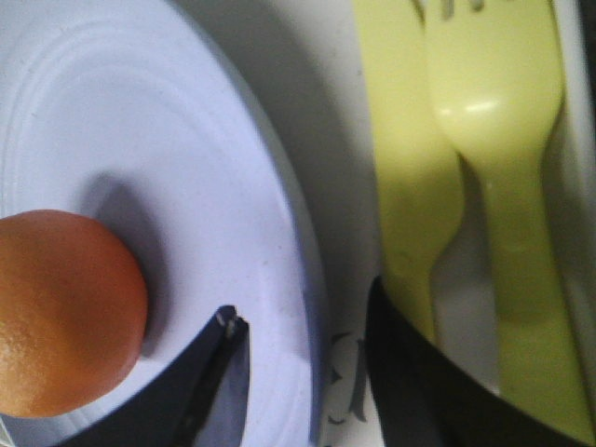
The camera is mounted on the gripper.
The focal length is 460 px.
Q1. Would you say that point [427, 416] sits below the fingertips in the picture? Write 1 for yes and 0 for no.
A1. 1

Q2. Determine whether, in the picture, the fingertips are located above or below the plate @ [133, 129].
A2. below

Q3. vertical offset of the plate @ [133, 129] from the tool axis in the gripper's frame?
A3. up: 4.0cm

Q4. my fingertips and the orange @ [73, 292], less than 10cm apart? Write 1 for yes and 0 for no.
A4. 1

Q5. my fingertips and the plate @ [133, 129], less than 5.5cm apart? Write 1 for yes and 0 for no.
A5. 0

